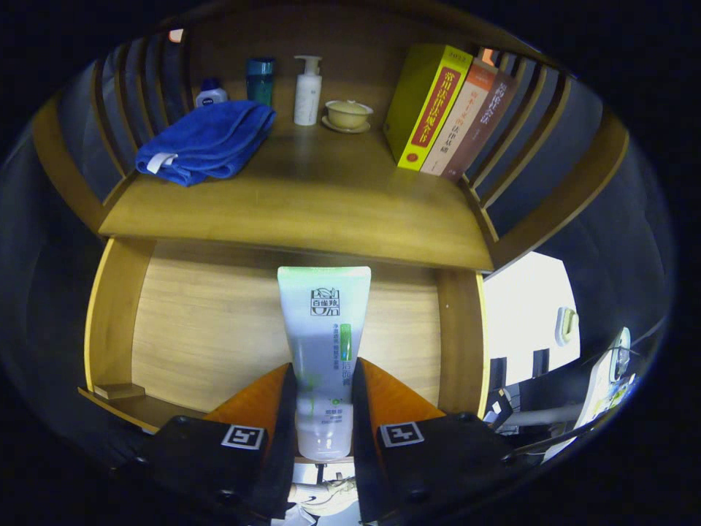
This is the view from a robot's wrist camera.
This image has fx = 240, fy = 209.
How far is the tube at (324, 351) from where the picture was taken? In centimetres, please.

Approx. 11.4 cm

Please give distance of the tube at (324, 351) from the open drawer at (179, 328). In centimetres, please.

Approx. 32.3 cm

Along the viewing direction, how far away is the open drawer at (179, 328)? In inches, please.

Approx. 11.7 in

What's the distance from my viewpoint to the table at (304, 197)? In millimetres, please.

Approx. 278 mm

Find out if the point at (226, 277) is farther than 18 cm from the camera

Yep

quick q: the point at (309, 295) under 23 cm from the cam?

Yep

